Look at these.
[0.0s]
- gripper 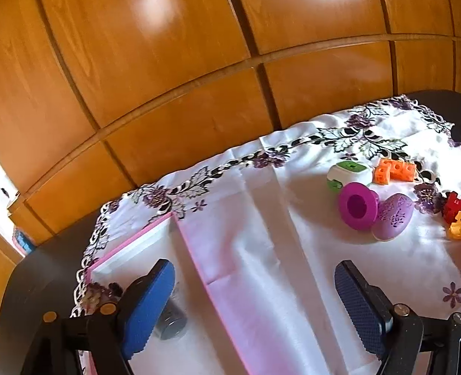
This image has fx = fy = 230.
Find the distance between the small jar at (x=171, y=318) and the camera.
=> 7.9 inches
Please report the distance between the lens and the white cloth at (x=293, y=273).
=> 9.0 inches
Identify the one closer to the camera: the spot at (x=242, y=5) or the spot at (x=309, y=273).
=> the spot at (x=309, y=273)
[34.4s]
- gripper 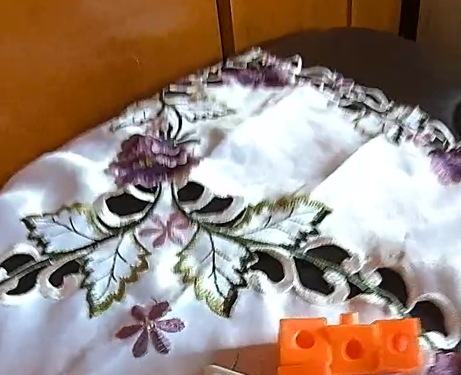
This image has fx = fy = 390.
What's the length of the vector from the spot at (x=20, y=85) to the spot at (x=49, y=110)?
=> 1.5 inches
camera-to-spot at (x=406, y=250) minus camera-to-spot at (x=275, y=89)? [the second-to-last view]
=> -11.1 inches
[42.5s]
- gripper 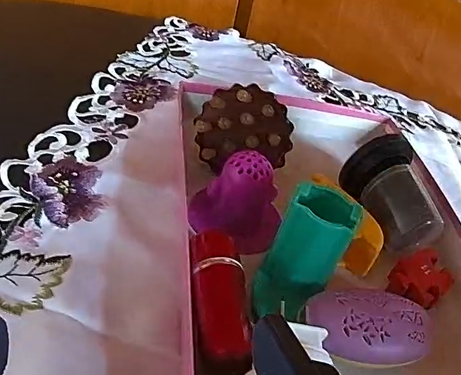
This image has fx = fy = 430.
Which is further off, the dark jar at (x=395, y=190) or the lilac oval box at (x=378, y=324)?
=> the dark jar
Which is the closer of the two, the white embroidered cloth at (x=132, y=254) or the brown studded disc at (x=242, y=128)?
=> the white embroidered cloth
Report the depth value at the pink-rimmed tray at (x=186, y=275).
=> 7.3 inches
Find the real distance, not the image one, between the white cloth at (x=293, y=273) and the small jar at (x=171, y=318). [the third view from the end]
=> 5.5 inches
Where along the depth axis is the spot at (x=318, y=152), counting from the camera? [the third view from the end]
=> 14.8 inches
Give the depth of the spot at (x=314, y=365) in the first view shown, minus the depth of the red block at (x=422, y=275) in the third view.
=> -3.8 inches
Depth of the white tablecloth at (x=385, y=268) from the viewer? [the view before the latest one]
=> 7.3 inches
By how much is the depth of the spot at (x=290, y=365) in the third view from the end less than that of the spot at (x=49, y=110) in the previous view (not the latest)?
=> 6.3 inches
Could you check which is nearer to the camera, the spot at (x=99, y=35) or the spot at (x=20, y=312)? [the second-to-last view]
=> the spot at (x=20, y=312)
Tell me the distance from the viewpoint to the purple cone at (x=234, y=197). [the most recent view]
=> 9.2 inches
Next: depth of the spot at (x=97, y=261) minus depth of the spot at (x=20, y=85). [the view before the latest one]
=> -3.7 inches
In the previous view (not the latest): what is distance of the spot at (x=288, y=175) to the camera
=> 9.5 inches
